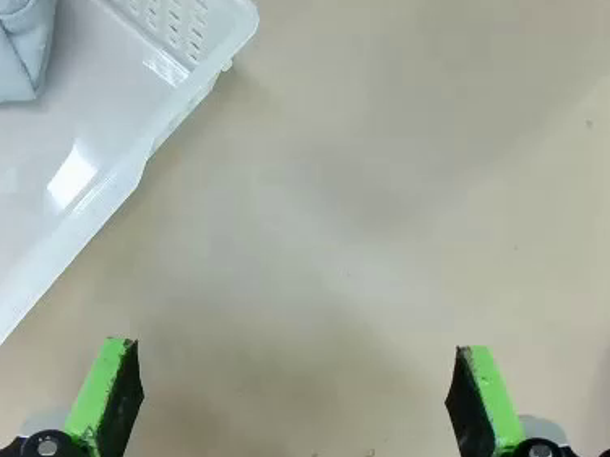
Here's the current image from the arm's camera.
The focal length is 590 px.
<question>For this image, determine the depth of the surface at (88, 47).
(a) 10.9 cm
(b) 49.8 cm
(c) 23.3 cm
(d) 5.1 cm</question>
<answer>(c) 23.3 cm</answer>
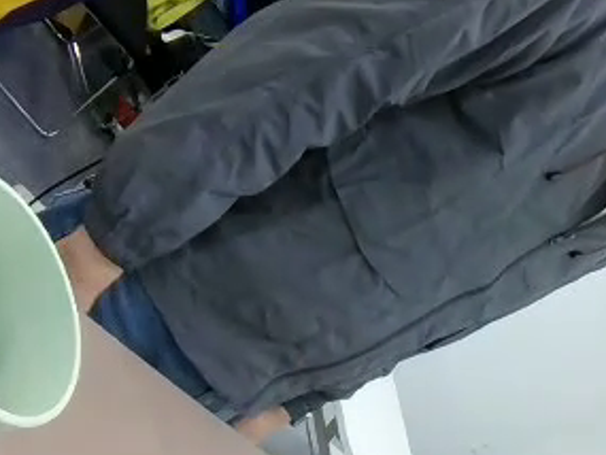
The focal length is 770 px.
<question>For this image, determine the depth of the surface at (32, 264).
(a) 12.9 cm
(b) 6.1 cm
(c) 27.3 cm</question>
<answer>(c) 27.3 cm</answer>
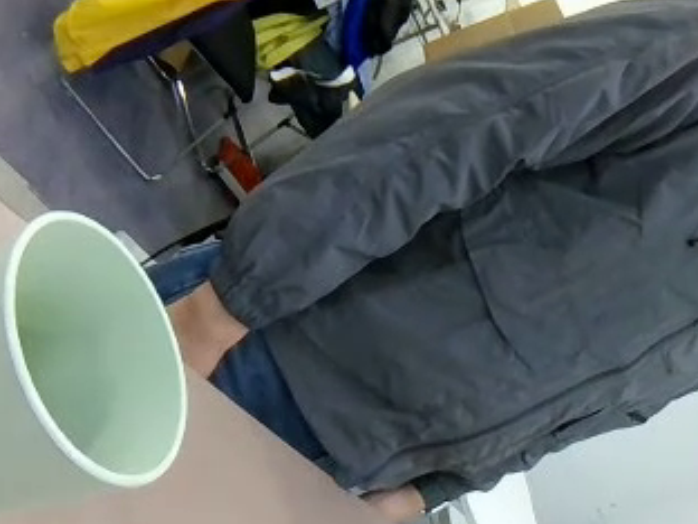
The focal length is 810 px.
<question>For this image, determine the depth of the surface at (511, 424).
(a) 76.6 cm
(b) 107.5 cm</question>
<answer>(a) 76.6 cm</answer>
